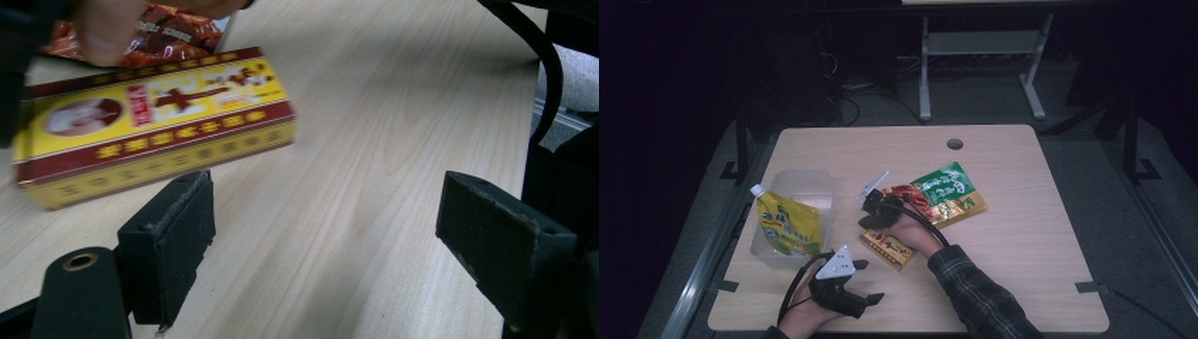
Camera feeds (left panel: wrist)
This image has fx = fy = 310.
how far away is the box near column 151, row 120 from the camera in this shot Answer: 5.7 inches.
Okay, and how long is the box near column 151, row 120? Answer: 4.9 inches.
